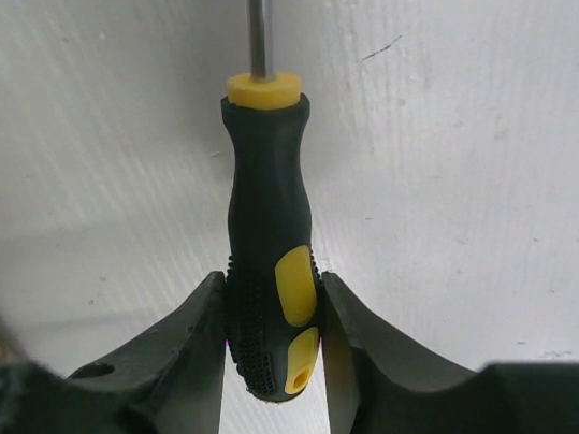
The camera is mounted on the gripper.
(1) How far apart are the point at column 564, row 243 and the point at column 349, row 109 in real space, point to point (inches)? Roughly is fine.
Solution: 5 in
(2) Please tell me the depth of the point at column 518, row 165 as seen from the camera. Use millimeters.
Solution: 175 mm
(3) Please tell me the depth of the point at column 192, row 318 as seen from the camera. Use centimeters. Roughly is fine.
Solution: 10 cm
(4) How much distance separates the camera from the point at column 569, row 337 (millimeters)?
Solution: 239 mm
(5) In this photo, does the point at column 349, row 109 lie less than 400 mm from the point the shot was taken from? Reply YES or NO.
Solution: YES
